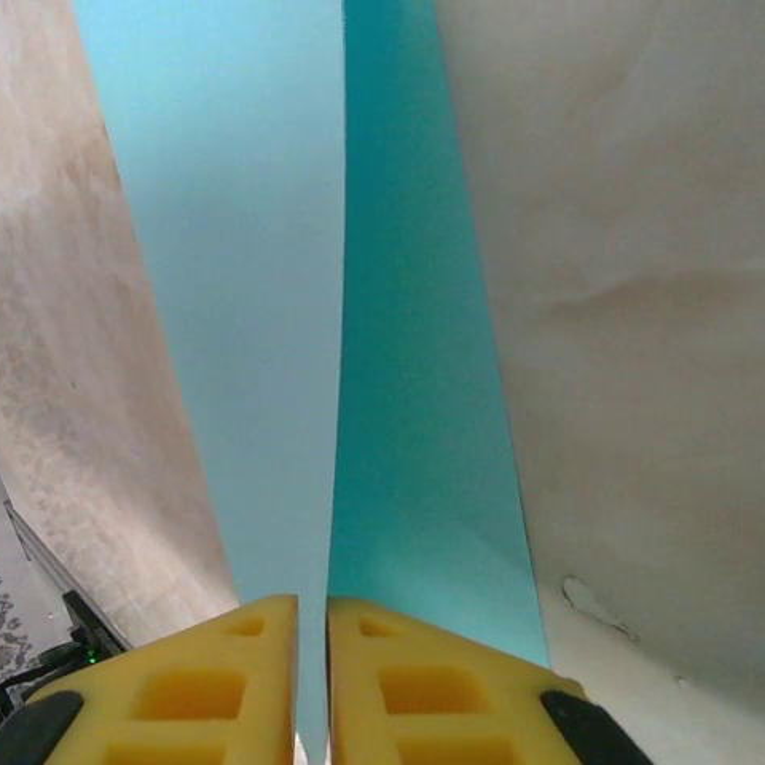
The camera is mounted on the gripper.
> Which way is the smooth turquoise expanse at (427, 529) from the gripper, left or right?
Right.
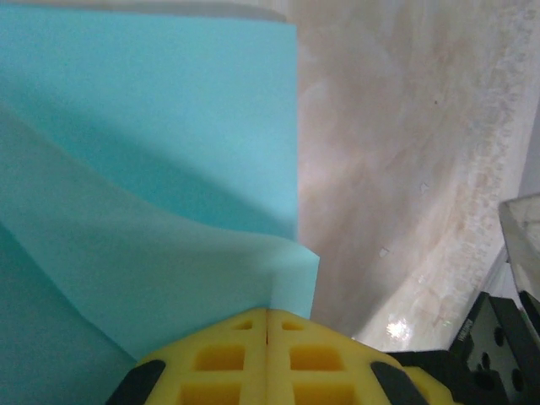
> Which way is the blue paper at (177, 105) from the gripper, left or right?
Left.
